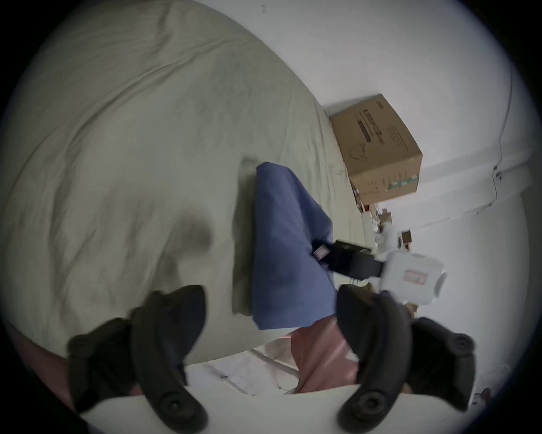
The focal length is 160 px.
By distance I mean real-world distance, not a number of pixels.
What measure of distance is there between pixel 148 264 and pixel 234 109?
0.24 meters

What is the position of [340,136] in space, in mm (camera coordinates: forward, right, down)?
(991, 492, -584)

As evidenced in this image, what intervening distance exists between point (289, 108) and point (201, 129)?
357 millimetres

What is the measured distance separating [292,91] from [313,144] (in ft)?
0.84

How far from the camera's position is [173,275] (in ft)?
0.36

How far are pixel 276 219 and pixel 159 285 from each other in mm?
132

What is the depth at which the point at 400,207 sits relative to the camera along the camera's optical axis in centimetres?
226.0

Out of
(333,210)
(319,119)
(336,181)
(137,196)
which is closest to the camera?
(137,196)

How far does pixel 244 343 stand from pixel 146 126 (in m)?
0.24

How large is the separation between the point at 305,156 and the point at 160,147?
332 mm

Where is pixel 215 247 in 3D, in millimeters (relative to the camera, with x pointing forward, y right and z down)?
(147, -54, 28)

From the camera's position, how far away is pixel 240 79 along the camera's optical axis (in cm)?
24.9

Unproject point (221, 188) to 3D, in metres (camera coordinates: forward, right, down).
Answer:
(0.168, -0.054, -0.032)

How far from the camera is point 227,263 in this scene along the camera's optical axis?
153mm

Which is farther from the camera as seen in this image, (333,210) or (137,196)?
(333,210)

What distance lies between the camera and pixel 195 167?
147mm

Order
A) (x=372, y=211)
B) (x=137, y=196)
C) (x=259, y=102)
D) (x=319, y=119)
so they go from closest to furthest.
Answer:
(x=137, y=196), (x=259, y=102), (x=319, y=119), (x=372, y=211)

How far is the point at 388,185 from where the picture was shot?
36.23 inches

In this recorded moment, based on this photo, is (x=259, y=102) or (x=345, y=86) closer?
(x=259, y=102)

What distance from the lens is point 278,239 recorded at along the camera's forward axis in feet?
0.56

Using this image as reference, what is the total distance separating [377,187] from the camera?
96.2 centimetres

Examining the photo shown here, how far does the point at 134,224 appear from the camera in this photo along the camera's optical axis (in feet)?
0.31

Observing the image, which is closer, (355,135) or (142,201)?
(142,201)
